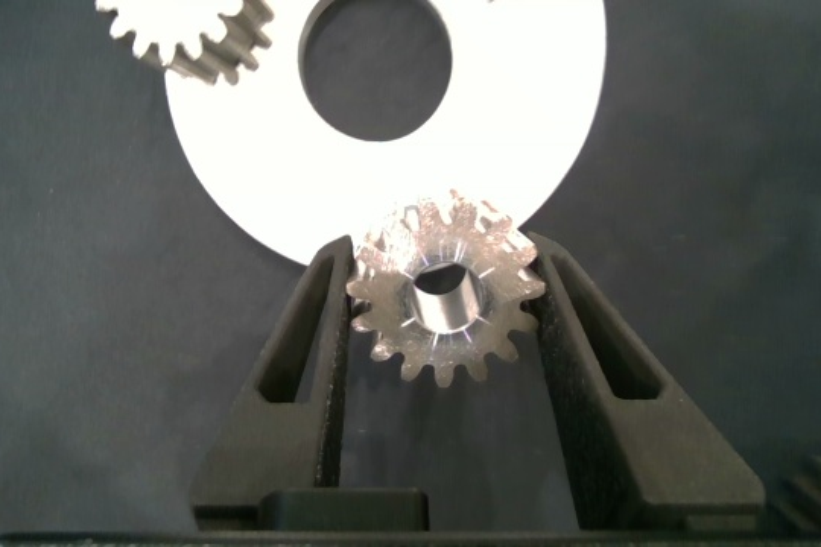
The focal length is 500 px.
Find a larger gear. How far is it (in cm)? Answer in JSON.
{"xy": [450, 240], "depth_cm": 10.0}
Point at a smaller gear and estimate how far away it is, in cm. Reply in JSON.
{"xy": [193, 37], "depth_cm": 13.7}
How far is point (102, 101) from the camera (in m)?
0.172
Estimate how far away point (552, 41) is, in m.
0.152
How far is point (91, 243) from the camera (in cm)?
17.9
